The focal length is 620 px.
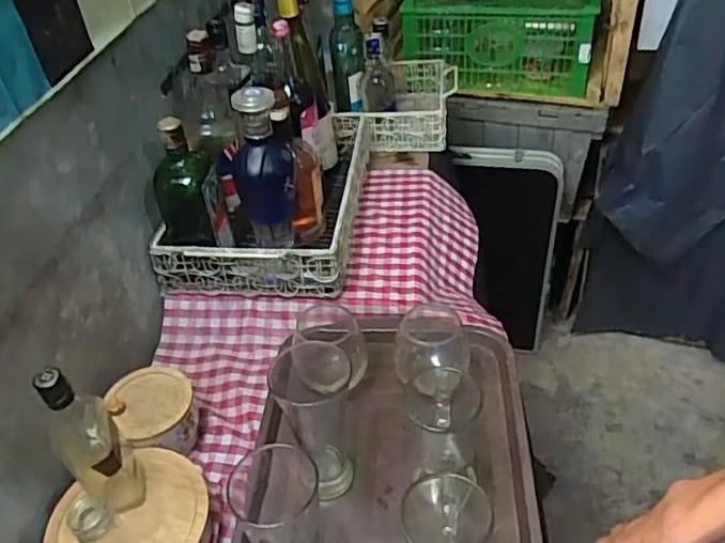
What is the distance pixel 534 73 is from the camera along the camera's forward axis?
4.445 feet

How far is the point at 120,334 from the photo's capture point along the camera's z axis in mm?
757

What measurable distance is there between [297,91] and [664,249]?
96.1 cm

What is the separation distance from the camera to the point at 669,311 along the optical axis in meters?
1.617

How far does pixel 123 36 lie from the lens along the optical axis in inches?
30.52

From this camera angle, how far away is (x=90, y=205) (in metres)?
0.716

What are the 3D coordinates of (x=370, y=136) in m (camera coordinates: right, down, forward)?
(0.014, -0.241, 1.102)

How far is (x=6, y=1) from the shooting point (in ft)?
1.856

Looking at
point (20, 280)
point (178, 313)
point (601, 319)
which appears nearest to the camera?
point (20, 280)

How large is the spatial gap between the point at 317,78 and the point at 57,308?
1.887 feet

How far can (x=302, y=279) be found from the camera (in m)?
0.818

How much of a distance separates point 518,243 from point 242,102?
3.085 ft

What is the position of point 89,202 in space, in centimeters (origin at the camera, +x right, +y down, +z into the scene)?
(-31.5, -7.9, 71.3)

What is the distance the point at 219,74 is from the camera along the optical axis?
0.862m

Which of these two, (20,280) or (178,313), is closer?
(20,280)

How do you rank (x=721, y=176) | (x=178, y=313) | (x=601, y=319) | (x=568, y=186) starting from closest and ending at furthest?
(x=178, y=313), (x=721, y=176), (x=568, y=186), (x=601, y=319)

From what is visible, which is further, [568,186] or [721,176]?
[568,186]

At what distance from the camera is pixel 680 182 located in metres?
1.306

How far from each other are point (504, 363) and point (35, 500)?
52.9 cm

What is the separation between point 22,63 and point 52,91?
40 millimetres

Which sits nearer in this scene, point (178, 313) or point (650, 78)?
point (178, 313)

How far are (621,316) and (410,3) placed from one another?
3.167ft

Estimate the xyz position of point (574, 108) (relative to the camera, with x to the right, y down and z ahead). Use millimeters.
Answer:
(449, -345, 1310)
